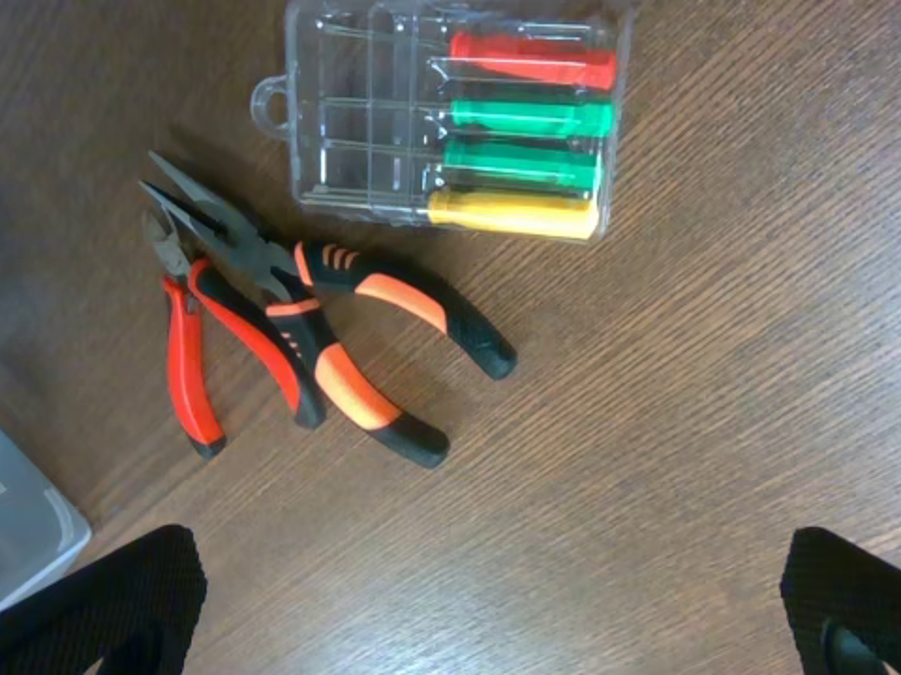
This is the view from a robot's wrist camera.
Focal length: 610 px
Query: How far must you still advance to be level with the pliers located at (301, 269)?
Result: 14.5 cm
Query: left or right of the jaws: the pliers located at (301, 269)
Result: left
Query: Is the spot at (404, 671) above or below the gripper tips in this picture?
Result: below
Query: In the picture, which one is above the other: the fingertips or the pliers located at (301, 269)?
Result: the pliers located at (301, 269)
